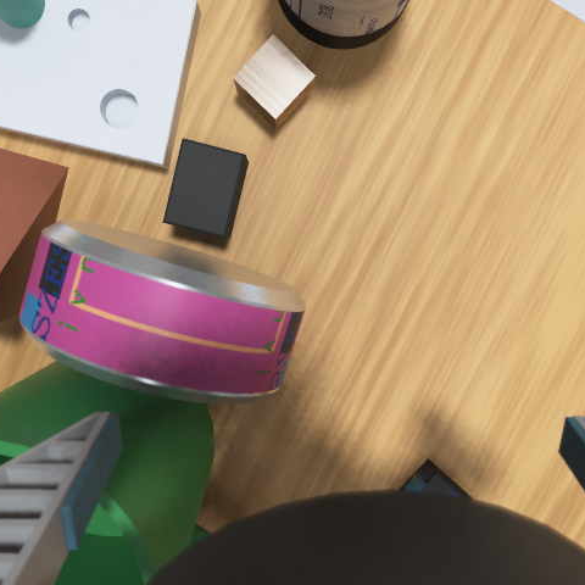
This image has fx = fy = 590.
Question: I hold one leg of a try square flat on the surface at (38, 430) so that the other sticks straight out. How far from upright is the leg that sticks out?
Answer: Approximately 90°

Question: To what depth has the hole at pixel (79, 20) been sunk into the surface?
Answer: Approximately 0.5cm

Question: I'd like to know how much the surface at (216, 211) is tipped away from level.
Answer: Approximately 0°

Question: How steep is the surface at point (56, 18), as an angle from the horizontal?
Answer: Approximately 0°

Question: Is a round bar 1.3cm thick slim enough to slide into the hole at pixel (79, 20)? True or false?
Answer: False

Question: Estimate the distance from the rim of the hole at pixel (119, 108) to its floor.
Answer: Approximately 0.7cm

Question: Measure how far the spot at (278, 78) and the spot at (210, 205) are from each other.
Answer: Approximately 5.1cm

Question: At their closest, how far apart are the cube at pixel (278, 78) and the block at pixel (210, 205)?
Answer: Approximately 1.6cm

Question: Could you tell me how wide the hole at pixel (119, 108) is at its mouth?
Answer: Approximately 1.4cm

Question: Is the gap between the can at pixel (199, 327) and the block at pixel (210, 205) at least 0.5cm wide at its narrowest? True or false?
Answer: True

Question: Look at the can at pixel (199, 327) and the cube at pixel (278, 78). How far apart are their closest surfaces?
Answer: Approximately 5.4cm

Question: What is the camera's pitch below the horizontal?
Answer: Approximately 84°

